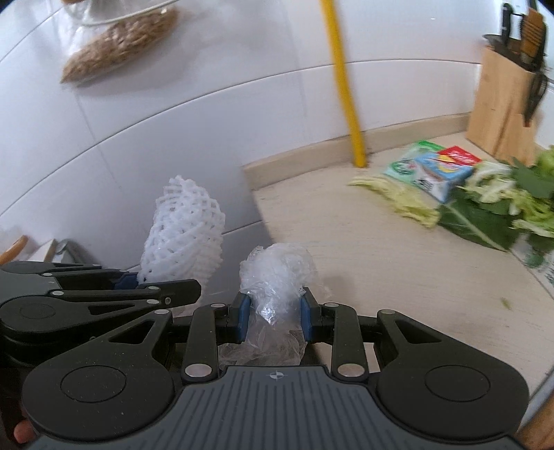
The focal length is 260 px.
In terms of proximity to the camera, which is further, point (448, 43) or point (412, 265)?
point (448, 43)

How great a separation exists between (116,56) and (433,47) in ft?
1.784

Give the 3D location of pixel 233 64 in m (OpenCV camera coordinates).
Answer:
(-0.063, -0.241, 0.308)

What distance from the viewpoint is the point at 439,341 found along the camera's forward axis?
0.207 ft

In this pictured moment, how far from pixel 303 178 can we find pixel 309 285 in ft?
0.994

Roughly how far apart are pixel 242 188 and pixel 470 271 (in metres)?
0.363

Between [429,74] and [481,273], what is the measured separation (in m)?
0.404

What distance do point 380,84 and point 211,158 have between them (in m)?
0.320

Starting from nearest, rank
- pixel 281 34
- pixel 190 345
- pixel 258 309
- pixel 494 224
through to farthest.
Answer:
pixel 190 345 → pixel 258 309 → pixel 494 224 → pixel 281 34

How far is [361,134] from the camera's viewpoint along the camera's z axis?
0.386 metres

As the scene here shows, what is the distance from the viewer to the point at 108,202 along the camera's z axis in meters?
0.376

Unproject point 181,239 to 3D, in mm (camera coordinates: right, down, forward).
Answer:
(-72, 5, 184)

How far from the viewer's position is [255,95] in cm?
34.6

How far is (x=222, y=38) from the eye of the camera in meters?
0.278

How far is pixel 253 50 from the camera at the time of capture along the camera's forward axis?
302mm

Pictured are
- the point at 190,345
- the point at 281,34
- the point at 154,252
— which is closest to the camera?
the point at 190,345

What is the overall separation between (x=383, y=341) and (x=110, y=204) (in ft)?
1.490

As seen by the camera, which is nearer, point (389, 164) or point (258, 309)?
point (258, 309)

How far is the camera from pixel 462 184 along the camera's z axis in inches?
10.95

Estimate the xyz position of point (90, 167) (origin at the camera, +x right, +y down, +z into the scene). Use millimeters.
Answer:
(-305, -107, 329)

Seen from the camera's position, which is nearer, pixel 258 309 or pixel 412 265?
pixel 258 309

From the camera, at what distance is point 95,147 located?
31.5 cm

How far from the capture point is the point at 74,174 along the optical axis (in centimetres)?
32.5
